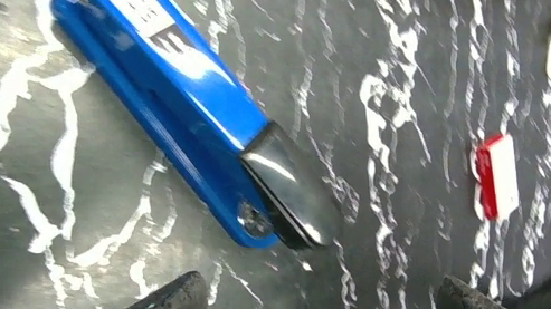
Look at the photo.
Query: What's the span of the small red-and-white box at pixel [495, 153] along its longest direction in m?
Result: I make the small red-and-white box at pixel [495, 153] about 0.075 m.
Query: closer one? the stapler at pixel [239, 160] / the small red-and-white box at pixel [495, 153]
Result: I'd say the stapler.
